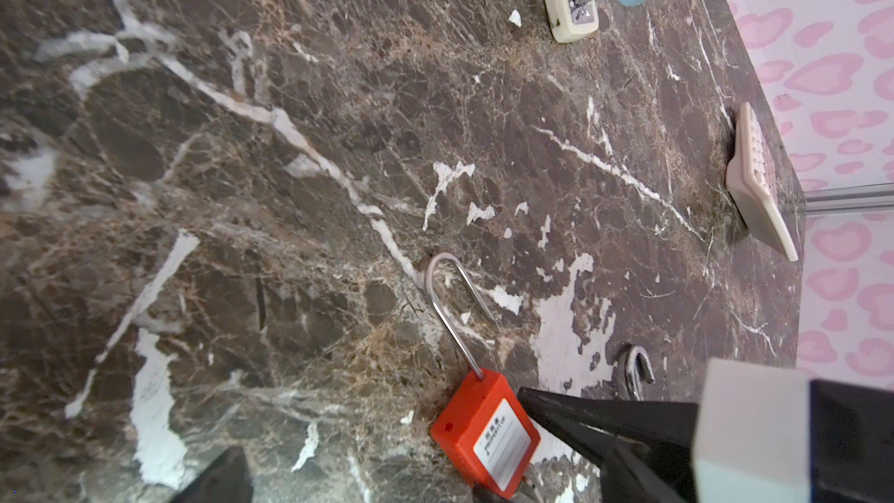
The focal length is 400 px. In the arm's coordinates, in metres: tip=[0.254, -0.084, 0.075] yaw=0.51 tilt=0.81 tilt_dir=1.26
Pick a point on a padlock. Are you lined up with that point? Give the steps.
Padlock: pixel (485, 431)
Going straight down, the gripper lands at: (304, 398)
Gap right in the image ≈ 0.075 m
Gap up in the image ≈ -0.024 m
Image right, in the arm's axes = (cos(yaw), sin(yaw)) = (cos(0.51), sin(0.51)) = (0.873, 0.488)
Image up, in the arm's axes = (-sin(yaw), cos(yaw)) = (-0.488, 0.873)
Move = gap right × image right + gap up × image up = 0.075 × (0.873, 0.488) + (-0.024) × (-0.488, 0.873) = (0.077, 0.016) m
Target = tip + move = (0.254, -0.084) + (0.077, 0.016) = (0.331, -0.068) m
Length of the move = √(0.077² + 0.016²) = 0.079 m
Lined up (within 0.02 m)? 0.079 ≥ 0.02, so no
